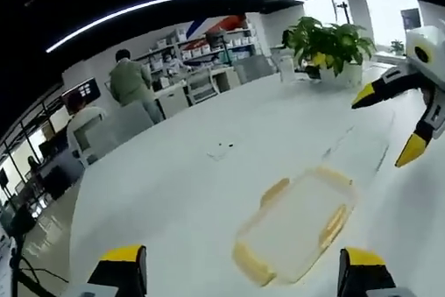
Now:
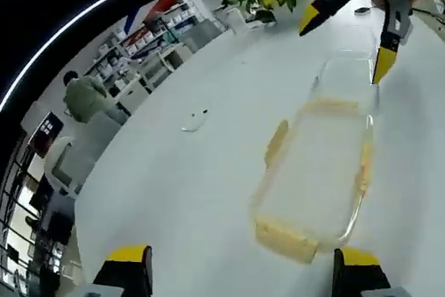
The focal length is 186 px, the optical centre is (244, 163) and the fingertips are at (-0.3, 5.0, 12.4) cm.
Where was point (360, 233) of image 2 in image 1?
[310, 281]
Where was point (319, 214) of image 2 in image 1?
[284, 254]
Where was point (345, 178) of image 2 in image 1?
[314, 235]
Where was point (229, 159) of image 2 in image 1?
[235, 190]
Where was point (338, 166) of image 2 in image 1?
[312, 224]
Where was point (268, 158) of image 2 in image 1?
[263, 200]
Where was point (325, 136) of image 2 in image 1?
[314, 198]
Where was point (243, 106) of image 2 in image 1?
[263, 152]
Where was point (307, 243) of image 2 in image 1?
[267, 271]
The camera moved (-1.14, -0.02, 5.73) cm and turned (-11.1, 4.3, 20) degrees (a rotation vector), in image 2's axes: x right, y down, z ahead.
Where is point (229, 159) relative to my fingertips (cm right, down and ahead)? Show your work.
Match in image 1: (235, 190)
Lens distortion: small
Without the rotation = (235, 190) rotated by (11.1, -4.3, -20) degrees = (225, 158)
Parallax in x = 225 − 229 = -4 px, too small to triangulate
Estimated depth ≈ 26.8 cm
Right of the camera = (x − centre x) × depth ÷ focal length = (229 − 244) × 26.8 ÷ 186 = -2.2 cm
Down from the camera = (y − centre y) × depth ÷ focal length = (159 − 163) × 26.8 ÷ 186 = -0.6 cm
Offset = (right, down, depth) − fingertips = (-2.2, -0.6, 26.8) − (-0.3, 5.0, 12.4) = (-1.9, -5.6, 14.4) cm
If I closed now, would that point be between the fingertips? no
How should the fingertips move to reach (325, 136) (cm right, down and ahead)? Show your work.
Match in image 1: (314, 198)
Lens distortion: small
Without the rotation = (314, 198) rotated by (11.1, -4.3, -20) degrees = (300, 139)
Parallax in x = 300 − 325 = -25 px
Pixels from centre = 300 − 244 = 56 px
Depth = (focal length × move right − pixels from centre × move ahead) ÷ parallax = (186 × (-1.14) − 56 × 5.73) ÷ (-25) = (-212.04 − 320.88) ÷ (-25) = -532.92 ÷ (-25) = 21.3 cm
Right of the camera ≈ 10.1 cm
Down from the camera ≈ -3.4 cm
Offset = (right, down, depth) − fingertips = (10.1, -3.4, 21.3) − (-0.3, 5.0, 12.4) = (10.4, -8.4, 8.9) cm
If I closed now, would that point be between the fingertips? no
